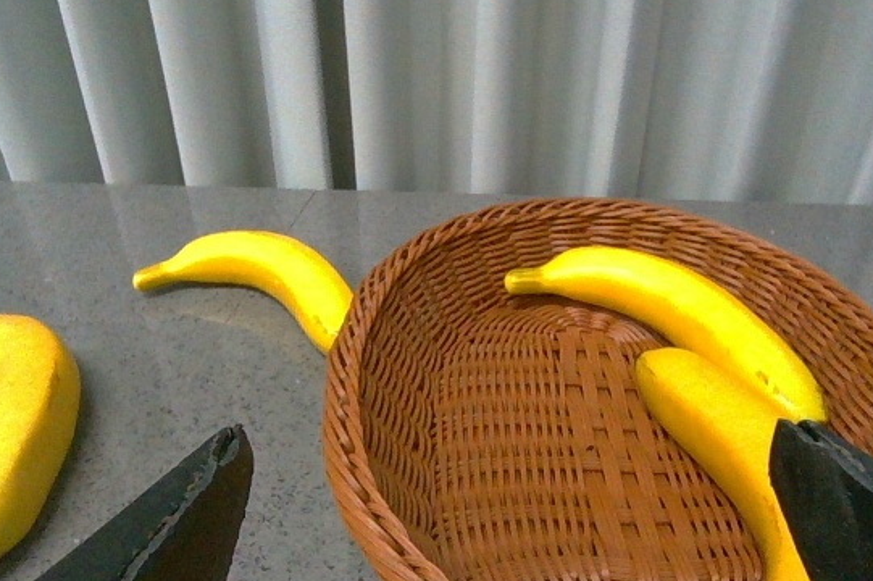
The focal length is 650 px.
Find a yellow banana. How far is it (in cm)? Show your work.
Pixel: (691, 310)
Edge pixels: (552, 259), (810, 372)
Span in pixels = sqrt((810 - 552)**2 + (372 - 259)**2) = 282 px
Physical span ~ 16.1 cm
Distance = focal length * physical span / span in pixels = 650 * 16.1 / 282 = 37.1 cm
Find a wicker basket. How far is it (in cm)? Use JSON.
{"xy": [541, 525], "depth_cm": 27.3}
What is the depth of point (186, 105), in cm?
61.0
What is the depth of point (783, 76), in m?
0.597
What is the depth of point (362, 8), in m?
0.564
